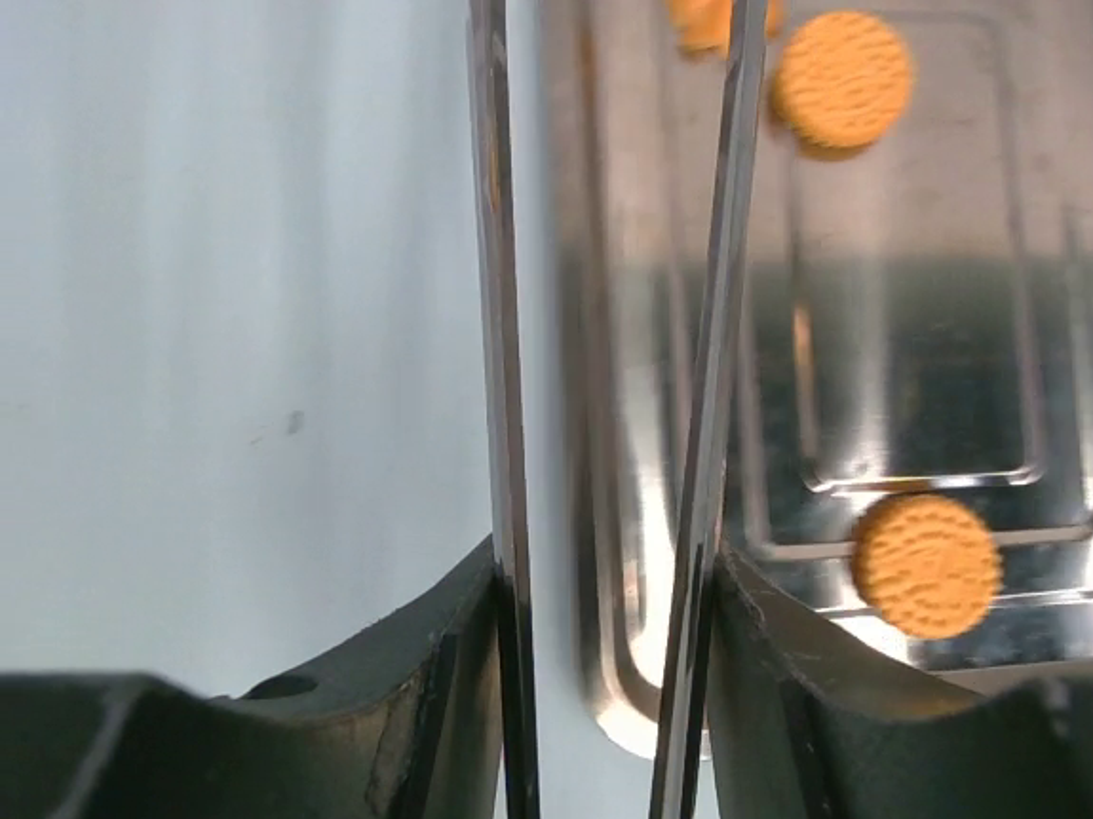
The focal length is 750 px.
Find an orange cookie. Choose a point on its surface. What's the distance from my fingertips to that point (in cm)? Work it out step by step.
Where the fingertips would meet: at (605, 550), depth ≈ 14.9 cm
Orange cookie: at (926, 561), depth ≈ 24.9 cm
Ahead = object depth - fingertip depth = 24.9 - 14.9 = 10.0 cm
Right of the fingertips ≈ 10.7 cm
Down from the fingertips ≈ 1.6 cm
Straight-line distance = sqrt(ahead^2 + right^2 + down^2) = sqrt(10.0^2 + 10.7^2 + 1.6^2) = 14.7 cm
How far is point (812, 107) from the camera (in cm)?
25.8
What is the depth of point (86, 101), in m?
0.247
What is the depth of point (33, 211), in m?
0.243
